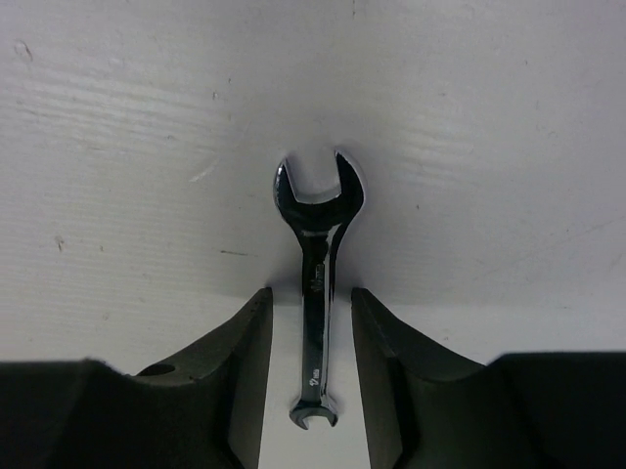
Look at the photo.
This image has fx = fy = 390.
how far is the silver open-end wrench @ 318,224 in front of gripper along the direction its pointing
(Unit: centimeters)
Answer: about 0.6 centimeters
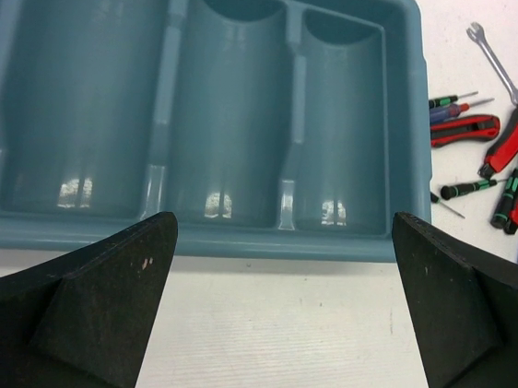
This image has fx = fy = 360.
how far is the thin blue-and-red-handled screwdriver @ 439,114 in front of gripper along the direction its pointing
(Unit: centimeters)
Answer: about 28.6 centimeters
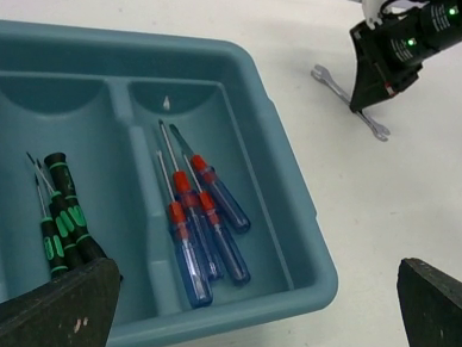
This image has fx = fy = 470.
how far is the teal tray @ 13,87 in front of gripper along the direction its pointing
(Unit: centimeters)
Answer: about 27.5 centimeters
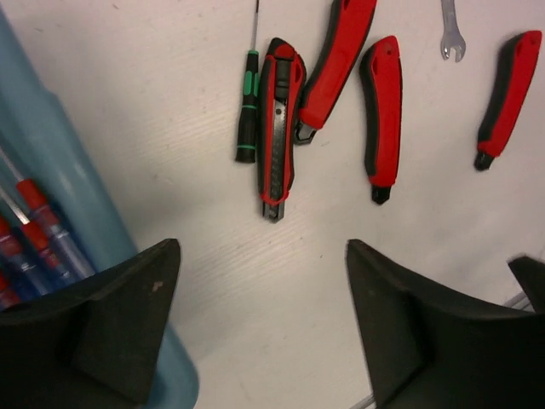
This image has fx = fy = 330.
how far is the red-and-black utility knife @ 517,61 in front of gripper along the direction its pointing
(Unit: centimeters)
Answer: about 26.2 centimeters
